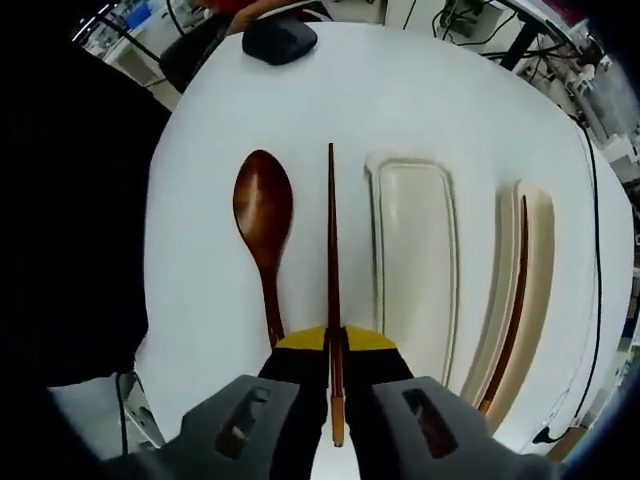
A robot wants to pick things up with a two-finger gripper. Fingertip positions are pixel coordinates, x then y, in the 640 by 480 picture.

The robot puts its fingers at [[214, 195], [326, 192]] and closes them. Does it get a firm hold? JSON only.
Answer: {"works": true}

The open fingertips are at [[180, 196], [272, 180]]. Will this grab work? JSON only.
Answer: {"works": false, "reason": "finger_hits_object"}

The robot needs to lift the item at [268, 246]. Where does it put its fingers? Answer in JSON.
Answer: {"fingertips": [[220, 210], [314, 206]]}

